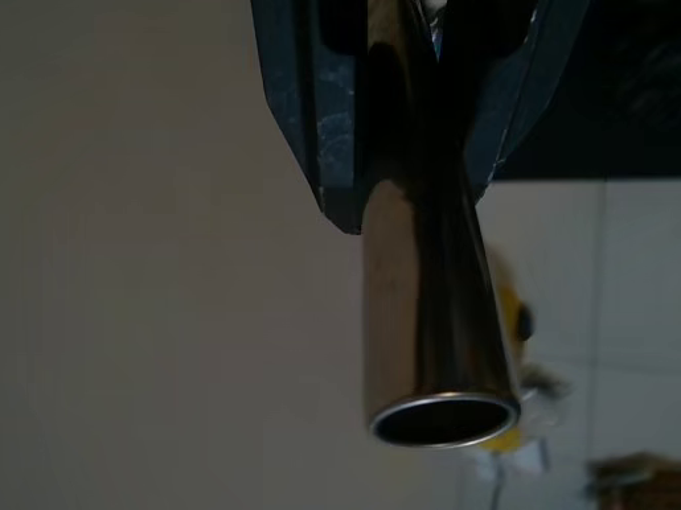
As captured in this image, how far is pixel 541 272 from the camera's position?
0.89m

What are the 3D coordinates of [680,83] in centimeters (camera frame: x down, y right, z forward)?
(-16.9, 33.6, 51.4)

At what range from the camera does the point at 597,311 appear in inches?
35.70

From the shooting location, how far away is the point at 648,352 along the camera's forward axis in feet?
3.04

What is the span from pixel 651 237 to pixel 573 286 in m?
0.15

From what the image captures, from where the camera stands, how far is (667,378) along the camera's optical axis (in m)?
0.95

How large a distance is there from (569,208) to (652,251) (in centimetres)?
15.2

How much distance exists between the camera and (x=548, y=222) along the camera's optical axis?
83.1 centimetres

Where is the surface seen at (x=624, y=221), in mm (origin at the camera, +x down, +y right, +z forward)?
(-52, 438, 792)

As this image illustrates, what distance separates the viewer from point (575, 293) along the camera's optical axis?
897mm

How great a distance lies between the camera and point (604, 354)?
38.26 inches

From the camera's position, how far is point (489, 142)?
0.08 metres

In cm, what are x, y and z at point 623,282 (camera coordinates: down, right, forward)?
(4.5, 47.1, 85.1)

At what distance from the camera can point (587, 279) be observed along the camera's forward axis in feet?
2.86
